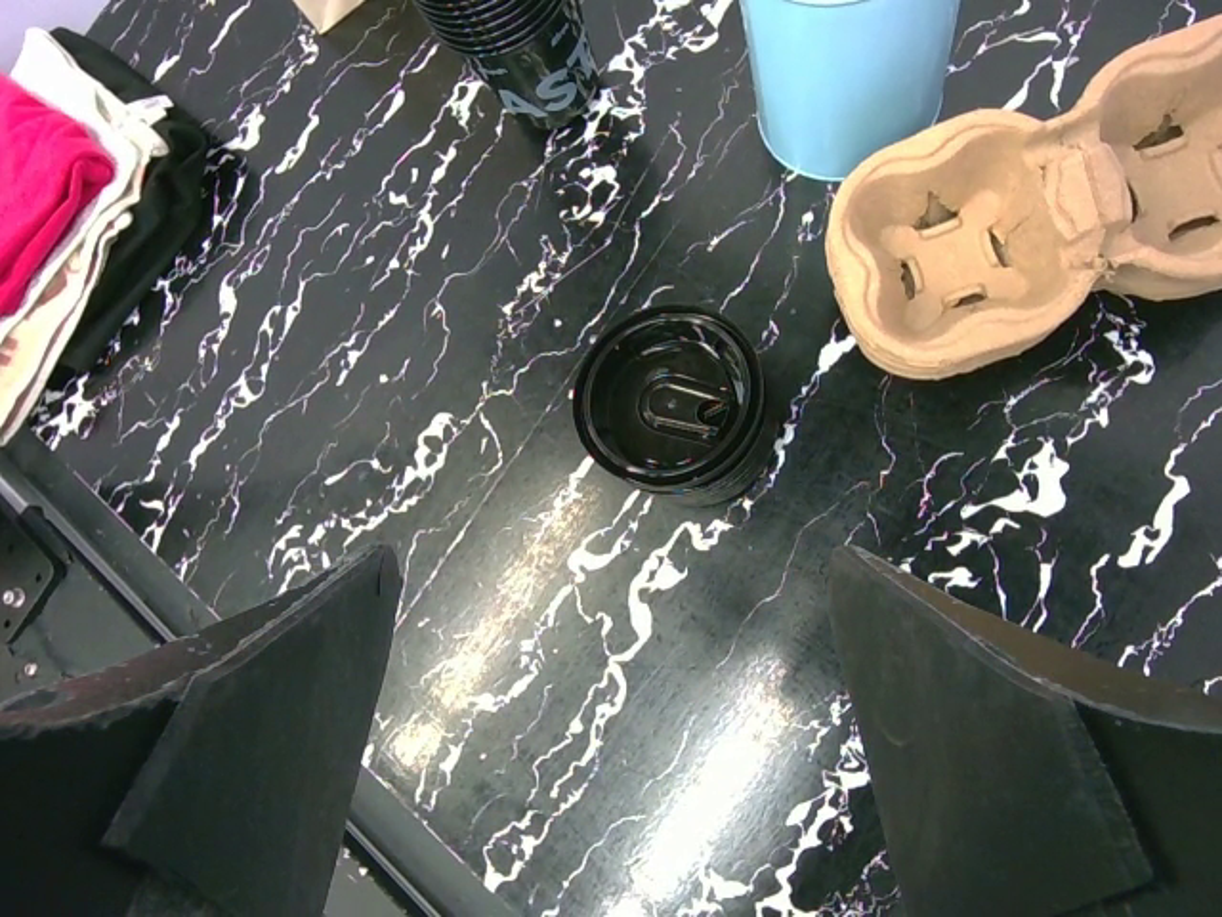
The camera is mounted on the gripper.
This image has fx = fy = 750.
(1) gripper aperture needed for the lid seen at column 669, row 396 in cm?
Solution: It's about 8.9 centimeters across.
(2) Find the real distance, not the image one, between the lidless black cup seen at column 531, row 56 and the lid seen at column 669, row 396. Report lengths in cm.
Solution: 21.9 centimeters
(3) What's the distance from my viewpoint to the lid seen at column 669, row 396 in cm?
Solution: Maybe 36.1 centimeters.
